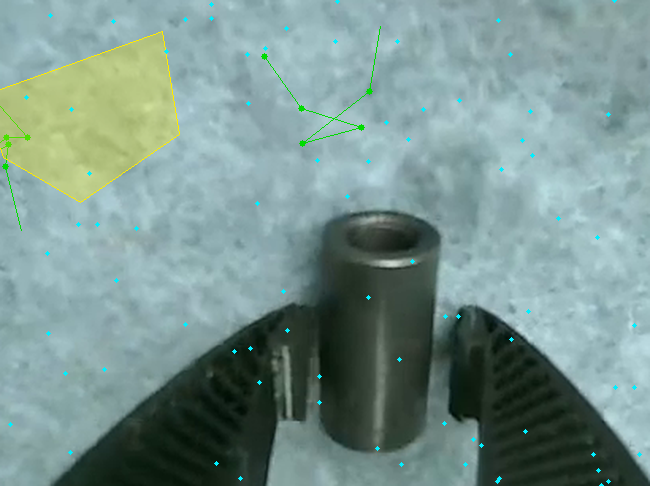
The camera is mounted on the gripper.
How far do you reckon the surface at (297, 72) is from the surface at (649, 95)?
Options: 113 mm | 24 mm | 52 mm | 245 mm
52 mm
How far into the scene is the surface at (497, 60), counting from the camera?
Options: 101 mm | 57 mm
101 mm
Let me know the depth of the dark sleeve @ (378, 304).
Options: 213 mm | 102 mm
102 mm
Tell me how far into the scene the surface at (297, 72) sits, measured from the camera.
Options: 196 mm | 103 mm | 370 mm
103 mm
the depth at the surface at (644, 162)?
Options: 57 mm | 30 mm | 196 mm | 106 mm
106 mm
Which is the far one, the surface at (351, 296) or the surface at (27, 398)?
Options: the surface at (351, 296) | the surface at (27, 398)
the surface at (27, 398)
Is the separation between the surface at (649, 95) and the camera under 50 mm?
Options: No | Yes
No
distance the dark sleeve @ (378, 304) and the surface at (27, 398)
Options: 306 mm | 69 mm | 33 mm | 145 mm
69 mm
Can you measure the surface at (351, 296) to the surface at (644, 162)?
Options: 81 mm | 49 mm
49 mm
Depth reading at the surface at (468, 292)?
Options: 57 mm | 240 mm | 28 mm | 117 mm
117 mm
